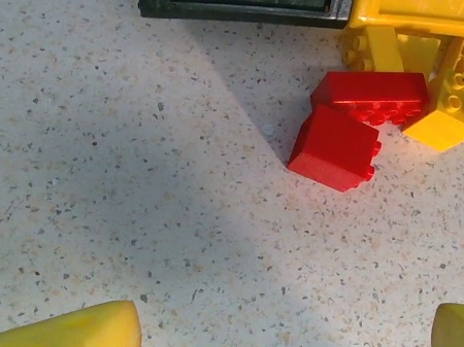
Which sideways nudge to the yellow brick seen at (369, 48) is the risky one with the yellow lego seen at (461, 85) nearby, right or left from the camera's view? right
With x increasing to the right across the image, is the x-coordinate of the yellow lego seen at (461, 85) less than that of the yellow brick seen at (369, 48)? no
